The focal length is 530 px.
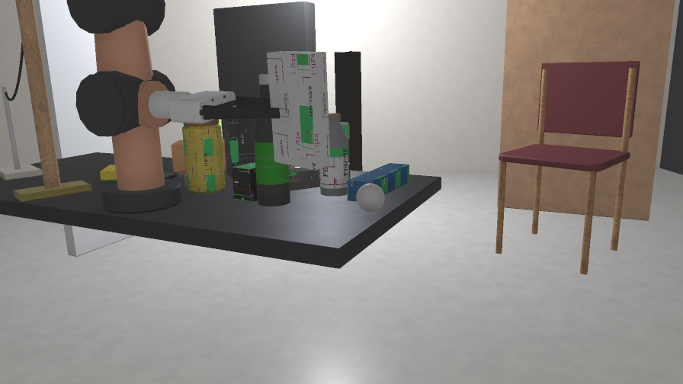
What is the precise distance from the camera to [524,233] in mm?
2695

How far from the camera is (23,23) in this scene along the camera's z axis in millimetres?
984

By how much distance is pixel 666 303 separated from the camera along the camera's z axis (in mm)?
1885

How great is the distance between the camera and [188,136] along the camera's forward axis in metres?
1.02

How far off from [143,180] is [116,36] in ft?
0.81

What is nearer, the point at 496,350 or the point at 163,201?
the point at 163,201

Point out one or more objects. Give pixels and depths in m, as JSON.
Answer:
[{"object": "bottle", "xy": [265, 167], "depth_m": 0.926}, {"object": "ball", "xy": [370, 197], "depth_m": 0.867}, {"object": "box", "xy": [379, 177], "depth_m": 0.985}]

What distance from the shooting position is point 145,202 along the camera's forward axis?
2.990ft

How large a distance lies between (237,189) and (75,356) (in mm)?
1023

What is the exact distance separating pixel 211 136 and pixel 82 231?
1805 millimetres

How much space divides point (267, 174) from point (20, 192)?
20.00 inches

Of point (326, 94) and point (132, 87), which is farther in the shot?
point (132, 87)

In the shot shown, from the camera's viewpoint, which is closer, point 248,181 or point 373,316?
point 248,181

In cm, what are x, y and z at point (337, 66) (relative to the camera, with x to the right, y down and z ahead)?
(-2.3, -67.6, 283.2)

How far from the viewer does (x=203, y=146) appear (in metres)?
1.02

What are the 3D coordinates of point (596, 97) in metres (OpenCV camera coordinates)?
(1.150, -0.428, 2.369)

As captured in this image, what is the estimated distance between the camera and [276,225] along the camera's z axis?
829mm

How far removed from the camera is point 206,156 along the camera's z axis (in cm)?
102.7
